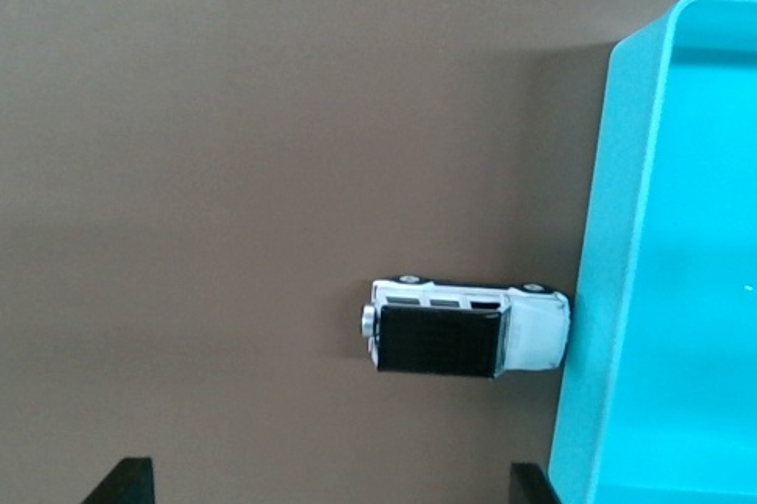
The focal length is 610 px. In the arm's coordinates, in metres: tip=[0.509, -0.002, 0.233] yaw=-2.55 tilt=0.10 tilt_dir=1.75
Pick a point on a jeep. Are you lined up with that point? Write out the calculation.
Jeep: pixel (469, 328)
Where the gripper would land: (371, 268)
Gap right in the picture ~ 0.059 m
Gap up in the picture ~ -0.025 m
Picture right, in the arm's axes = (cos(yaw), sin(yaw)) = (cos(-2.55), sin(-2.55)) = (-0.830, -0.558)
Picture up, in the arm's axes = (-sin(yaw), cos(yaw)) = (0.558, -0.830)
Move = gap right * picture right + gap up * picture up = 0.059 * (-0.830, -0.558) + (-0.025) * (0.558, -0.830) = (-0.063, -0.012) m
Goal = tip + move = (0.509, -0.002) + (-0.063, -0.012) = (0.446, -0.014) m
Length of the move = sqrt((-0.063)**2 + (-0.012)**2) = 0.064 m
Lined up (within 0.02 m)? 0.064 >= 0.02, so no
